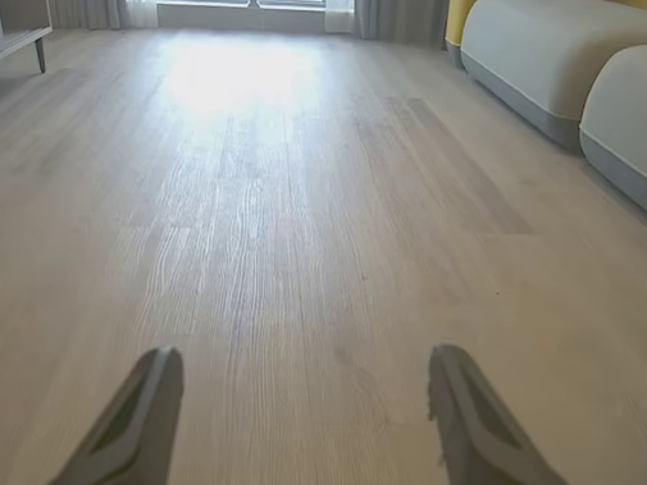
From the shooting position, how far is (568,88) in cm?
175.8

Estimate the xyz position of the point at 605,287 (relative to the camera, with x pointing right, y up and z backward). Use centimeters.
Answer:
(52.1, -8.4, -116.1)

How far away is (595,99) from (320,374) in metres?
1.140

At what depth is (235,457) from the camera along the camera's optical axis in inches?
29.24

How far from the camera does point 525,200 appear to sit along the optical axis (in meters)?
1.503

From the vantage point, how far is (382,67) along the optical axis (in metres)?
2.750

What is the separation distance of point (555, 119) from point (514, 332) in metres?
0.994

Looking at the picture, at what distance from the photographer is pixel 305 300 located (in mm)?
1067

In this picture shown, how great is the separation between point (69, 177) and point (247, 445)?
0.997 meters

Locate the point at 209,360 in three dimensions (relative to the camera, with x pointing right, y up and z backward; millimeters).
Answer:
(-167, -172, -907)

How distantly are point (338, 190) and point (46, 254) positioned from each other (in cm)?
66.1

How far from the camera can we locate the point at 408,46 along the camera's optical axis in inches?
126.80

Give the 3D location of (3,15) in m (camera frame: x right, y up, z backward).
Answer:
(-0.973, 0.688, -1.946)

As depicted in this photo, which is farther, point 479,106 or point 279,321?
point 479,106

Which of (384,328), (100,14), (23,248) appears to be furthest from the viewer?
(100,14)

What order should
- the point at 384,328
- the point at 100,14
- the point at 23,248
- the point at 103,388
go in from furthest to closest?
the point at 100,14 > the point at 23,248 > the point at 384,328 > the point at 103,388

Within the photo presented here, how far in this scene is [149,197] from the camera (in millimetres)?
1420

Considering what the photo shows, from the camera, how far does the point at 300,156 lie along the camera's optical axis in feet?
5.562

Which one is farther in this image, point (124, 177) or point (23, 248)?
point (124, 177)

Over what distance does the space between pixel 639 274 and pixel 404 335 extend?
53.9cm

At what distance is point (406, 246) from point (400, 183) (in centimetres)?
33.1

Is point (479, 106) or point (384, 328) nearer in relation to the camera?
point (384, 328)

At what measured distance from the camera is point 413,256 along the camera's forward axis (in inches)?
48.14
